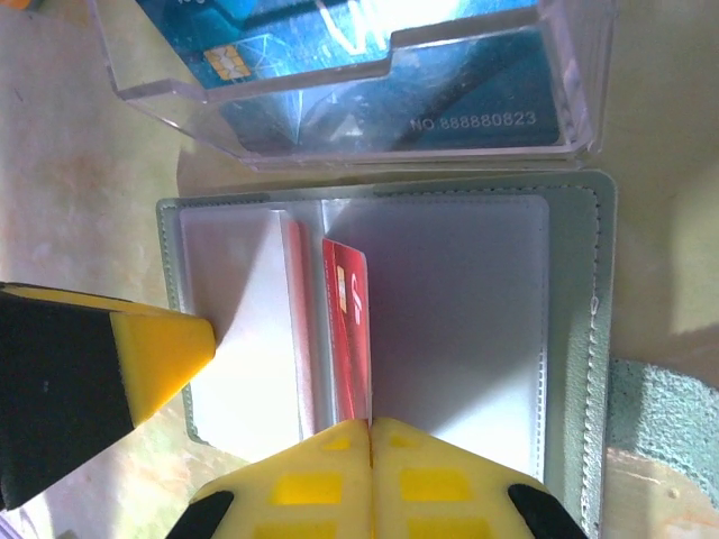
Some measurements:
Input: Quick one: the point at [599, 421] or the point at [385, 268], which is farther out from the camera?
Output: point at [385, 268]
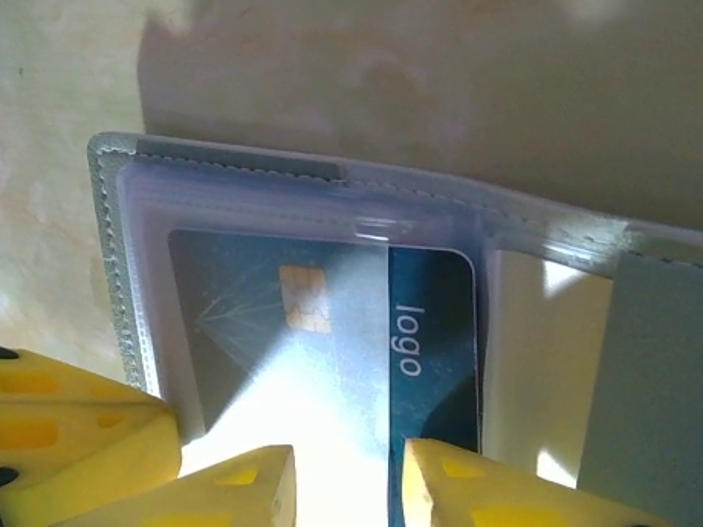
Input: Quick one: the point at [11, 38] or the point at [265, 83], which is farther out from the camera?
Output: point at [11, 38]
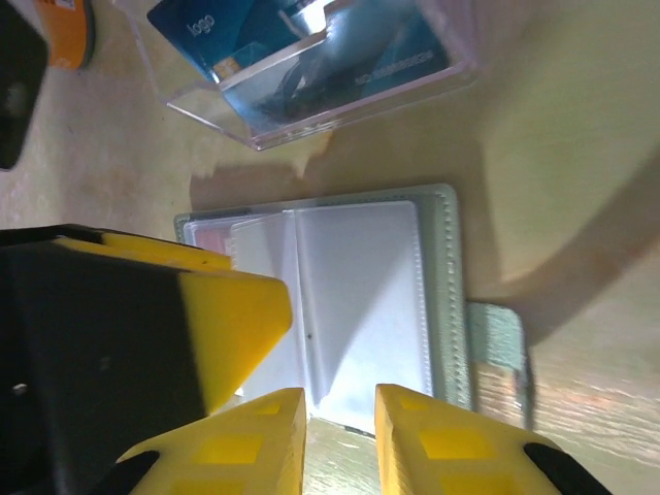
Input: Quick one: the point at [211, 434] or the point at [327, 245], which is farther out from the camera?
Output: point at [327, 245]
